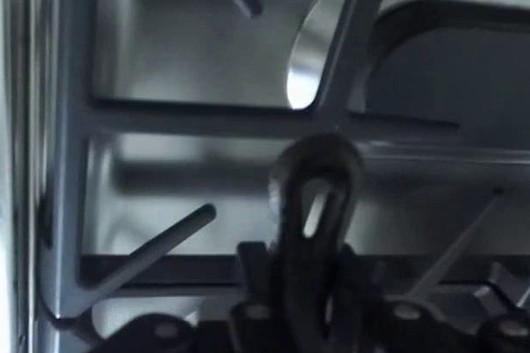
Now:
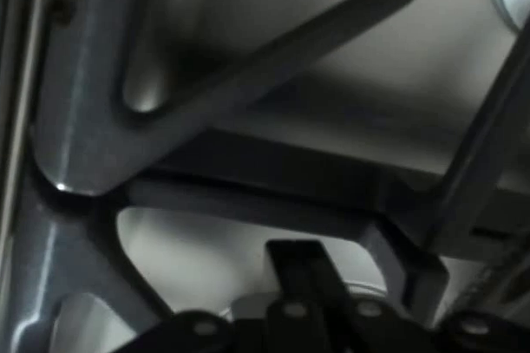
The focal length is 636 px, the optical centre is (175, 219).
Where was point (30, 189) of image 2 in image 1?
[42, 313]
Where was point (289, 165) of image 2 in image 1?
[183, 268]
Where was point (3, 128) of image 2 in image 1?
[23, 279]
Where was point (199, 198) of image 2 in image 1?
[135, 292]
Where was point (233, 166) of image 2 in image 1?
[152, 274]
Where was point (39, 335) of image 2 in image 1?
out of view
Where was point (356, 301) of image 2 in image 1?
on the gripper
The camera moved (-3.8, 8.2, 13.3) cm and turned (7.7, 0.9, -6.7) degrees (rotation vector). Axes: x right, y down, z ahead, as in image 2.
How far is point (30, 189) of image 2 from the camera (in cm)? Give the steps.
Match in image 1: (42, 313)
Lens distortion: small
With the camera's turn undone = (42, 313) rotated by (-7.7, -0.9, 6.7) degrees = (12, 385)
Disparity in y = 385 - 189 = 196 px
Pixels from centre = 385 - 219 = 166 px
Depth = (focal length * move down - pixels from centre * move ahead) / disparity = (636 * 8.2 - 166 * 13.3) / 196 = (5215.2 - 2207.8) / 196 = 3007.4 / 196 = 15.3 cm
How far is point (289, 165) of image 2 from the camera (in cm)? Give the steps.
Match in image 1: (183, 268)
Lens distortion: small
With the camera's turn undone = (183, 268) rotated by (-7.7, -0.9, 6.7) degrees = (162, 355)
Disparity in y = 355 - 165 = 190 px
Pixels from centre = 355 - 219 = 136 px
Depth = (focal length * move down - pixels from centre * move ahead) / disparity = (636 * 8.2 - 136 * 13.3) / 190 = (5215.2 - 1808.8) / 190 = 3406.4 / 190 = 17.9 cm
